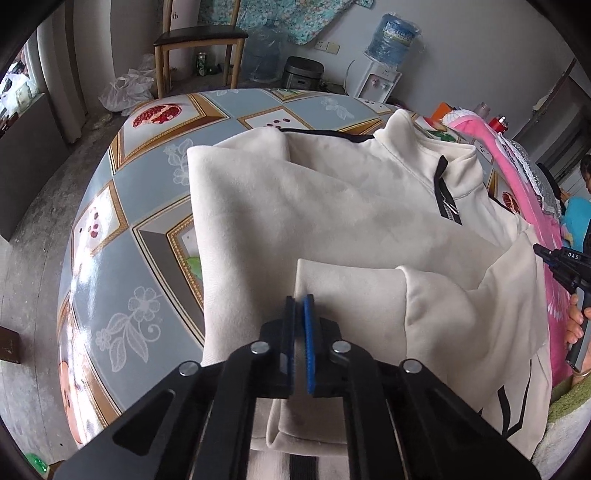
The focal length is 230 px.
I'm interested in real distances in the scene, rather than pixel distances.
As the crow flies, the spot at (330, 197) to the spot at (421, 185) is 13.0 centimetres.
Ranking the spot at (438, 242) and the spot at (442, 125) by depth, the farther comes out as the spot at (442, 125).
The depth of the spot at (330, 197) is 16.7 centimetres.
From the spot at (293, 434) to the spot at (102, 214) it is 20.5 centimetres.
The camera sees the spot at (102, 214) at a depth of 13.5 centimetres.
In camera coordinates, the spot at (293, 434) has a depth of 8.7 centimetres.
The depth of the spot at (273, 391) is 6.6 centimetres.
